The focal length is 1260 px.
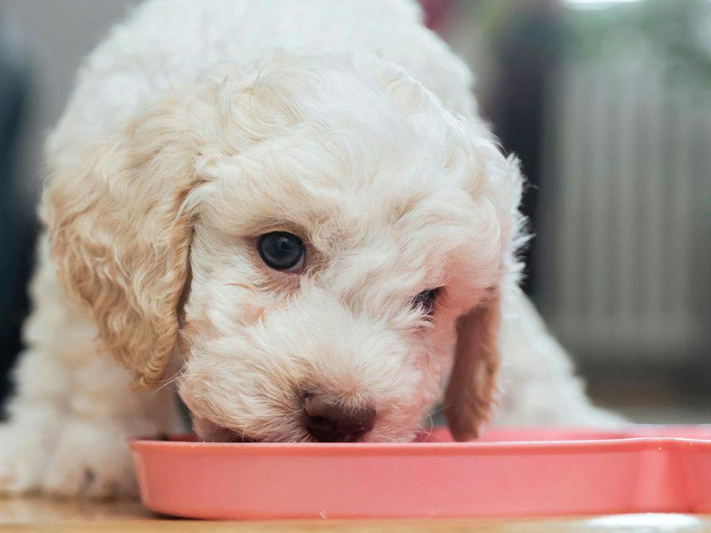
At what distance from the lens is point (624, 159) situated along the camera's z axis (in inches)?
268

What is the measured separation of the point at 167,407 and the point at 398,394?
481 mm

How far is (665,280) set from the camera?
6.82 m

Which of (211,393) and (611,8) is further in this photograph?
(611,8)

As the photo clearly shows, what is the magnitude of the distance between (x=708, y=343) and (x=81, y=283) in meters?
5.54

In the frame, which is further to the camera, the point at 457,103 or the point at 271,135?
the point at 457,103

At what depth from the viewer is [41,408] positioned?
1.78m

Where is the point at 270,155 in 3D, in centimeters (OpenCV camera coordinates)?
(-9, -12, 133)

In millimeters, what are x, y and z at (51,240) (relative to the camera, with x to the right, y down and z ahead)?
(-365, -32, 1548)

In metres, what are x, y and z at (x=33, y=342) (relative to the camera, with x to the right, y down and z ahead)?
(-0.45, 0.11, 1.79)

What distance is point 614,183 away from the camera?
22.4 feet

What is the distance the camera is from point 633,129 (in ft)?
22.4

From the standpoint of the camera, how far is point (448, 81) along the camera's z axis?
171cm

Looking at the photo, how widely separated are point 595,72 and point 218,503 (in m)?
5.94

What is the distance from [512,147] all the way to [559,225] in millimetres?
3246

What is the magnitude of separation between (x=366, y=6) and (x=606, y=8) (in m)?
5.09

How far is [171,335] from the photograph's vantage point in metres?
1.42

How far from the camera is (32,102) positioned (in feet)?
14.1

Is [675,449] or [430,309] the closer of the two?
[675,449]

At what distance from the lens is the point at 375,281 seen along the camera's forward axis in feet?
4.47

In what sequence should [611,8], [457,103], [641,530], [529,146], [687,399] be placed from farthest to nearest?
[611,8] → [687,399] → [529,146] → [457,103] → [641,530]

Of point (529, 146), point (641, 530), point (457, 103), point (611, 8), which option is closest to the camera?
point (641, 530)

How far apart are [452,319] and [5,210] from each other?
253 centimetres
